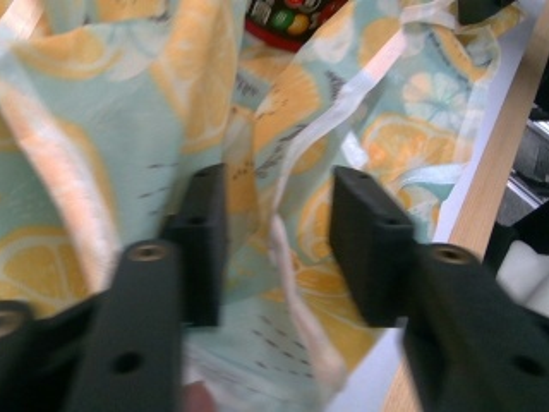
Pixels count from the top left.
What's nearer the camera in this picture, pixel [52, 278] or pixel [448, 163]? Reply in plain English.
pixel [52, 278]
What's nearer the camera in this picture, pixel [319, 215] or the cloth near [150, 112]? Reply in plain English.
the cloth near [150, 112]
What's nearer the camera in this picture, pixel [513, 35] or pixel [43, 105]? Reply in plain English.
pixel [43, 105]
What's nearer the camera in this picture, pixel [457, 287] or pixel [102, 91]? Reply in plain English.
pixel [457, 287]
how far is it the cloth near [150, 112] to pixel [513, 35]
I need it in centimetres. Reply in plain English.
Close to 32.1 cm.
